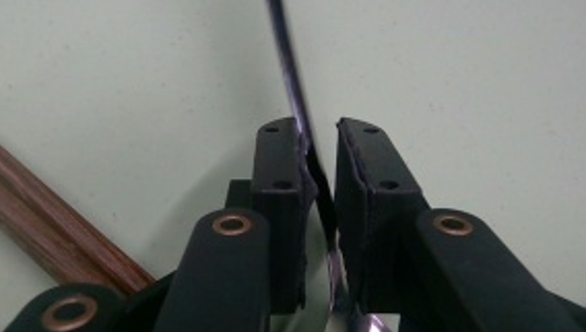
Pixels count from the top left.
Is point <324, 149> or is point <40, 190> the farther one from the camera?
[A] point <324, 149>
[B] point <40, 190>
A
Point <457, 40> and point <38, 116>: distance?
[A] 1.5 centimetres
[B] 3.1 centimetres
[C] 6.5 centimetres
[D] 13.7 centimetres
D
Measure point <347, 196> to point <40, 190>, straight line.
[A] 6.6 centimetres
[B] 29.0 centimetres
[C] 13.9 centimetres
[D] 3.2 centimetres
A
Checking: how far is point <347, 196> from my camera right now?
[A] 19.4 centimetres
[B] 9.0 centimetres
B
